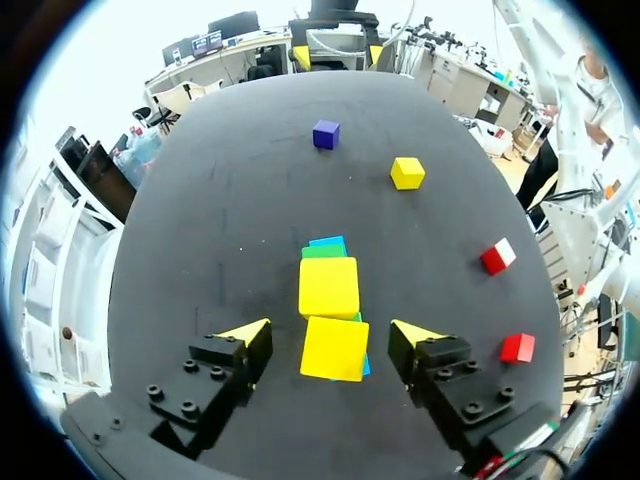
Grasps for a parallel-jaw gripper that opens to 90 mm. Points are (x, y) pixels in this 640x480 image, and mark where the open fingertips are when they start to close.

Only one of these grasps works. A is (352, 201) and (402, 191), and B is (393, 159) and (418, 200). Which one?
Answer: B

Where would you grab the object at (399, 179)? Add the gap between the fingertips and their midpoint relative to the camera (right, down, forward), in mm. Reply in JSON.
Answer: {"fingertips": [[378, 181], [428, 175]], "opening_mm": 79, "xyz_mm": [99, -87, 253]}

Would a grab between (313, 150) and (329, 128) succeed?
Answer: Yes

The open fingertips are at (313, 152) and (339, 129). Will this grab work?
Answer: Yes

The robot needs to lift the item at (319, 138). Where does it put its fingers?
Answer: [[309, 136], [343, 143]]

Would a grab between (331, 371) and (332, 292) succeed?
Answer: No

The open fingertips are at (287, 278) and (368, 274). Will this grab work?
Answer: Yes

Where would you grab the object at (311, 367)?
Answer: [[288, 323], [376, 322]]

